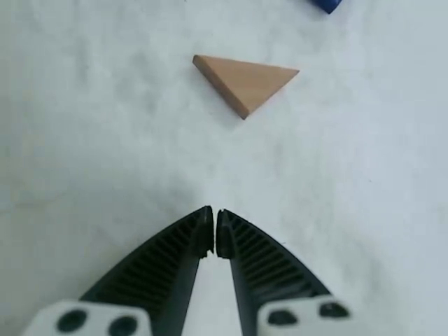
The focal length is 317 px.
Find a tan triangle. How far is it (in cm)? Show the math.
Pixel: (245, 83)
Edge pixels: (238, 114), (246, 61)
Span in the image = √((246 − 238)² + (114 − 61)²) = 54 px
Actual span ≈ 2.6 cm
Distance from the camera = focal length × actual span ÷ span in the image = 317 × 2.6 ÷ 54 = 15.3 cm
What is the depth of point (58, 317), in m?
0.072
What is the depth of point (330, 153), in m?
0.166
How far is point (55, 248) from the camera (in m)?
0.135
